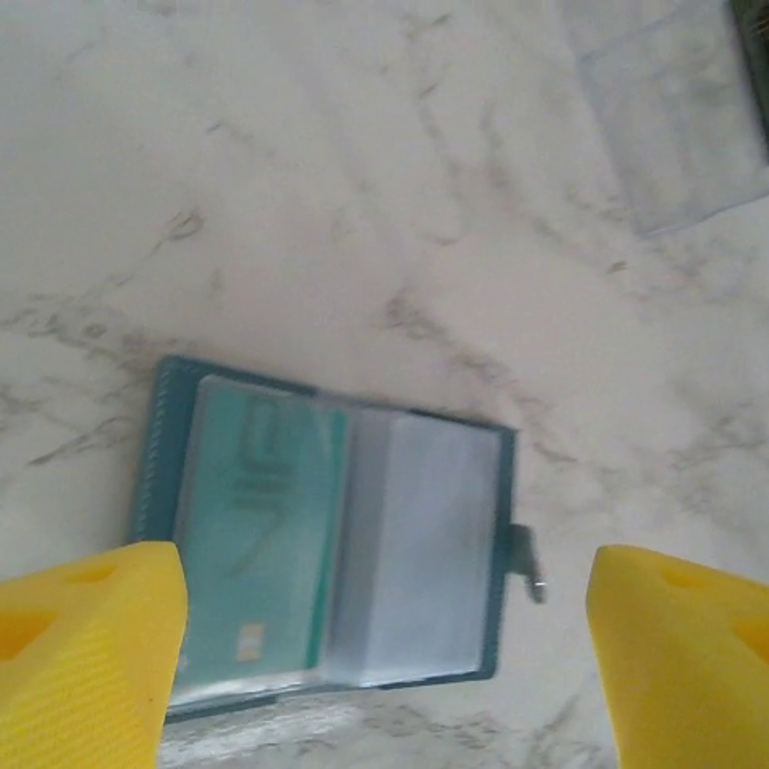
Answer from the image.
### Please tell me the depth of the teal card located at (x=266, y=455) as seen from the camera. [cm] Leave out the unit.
19.5

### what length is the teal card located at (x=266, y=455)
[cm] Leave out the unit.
8.8

